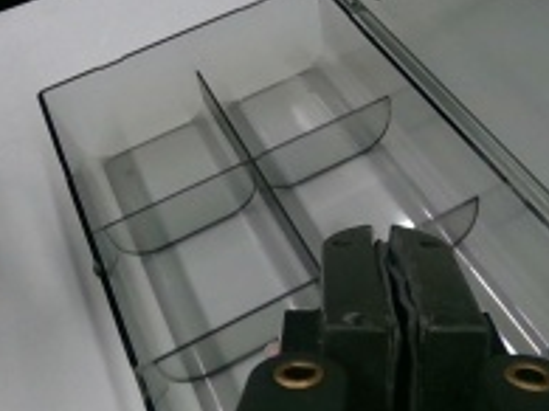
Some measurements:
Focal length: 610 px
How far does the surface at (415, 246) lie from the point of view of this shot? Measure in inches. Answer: Around 3.7 inches.
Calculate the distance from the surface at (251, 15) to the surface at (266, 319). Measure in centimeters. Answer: Roughly 13.1 centimeters in a straight line.
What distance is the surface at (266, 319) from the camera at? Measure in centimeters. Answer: That's 19.8 centimeters.
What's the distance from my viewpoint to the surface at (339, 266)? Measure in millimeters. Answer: Roughly 90 millimeters from the viewpoint.
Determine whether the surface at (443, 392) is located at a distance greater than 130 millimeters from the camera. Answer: No.
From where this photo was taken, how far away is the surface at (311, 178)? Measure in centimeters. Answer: Depth: 25.2 centimeters.
